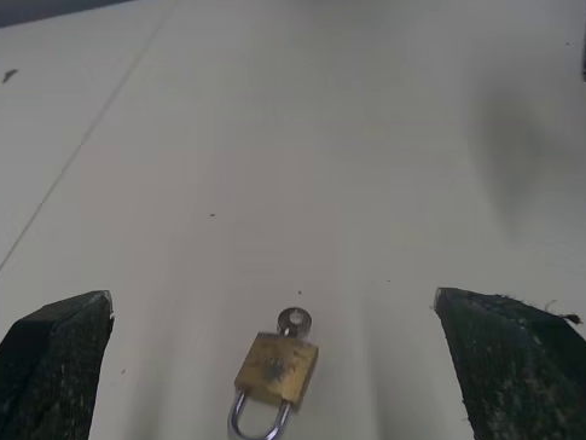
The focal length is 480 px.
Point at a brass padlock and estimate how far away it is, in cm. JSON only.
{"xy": [277, 369], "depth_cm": 16.7}
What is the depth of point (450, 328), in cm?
9.7
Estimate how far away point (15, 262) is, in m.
0.266
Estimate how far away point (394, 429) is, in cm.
15.1
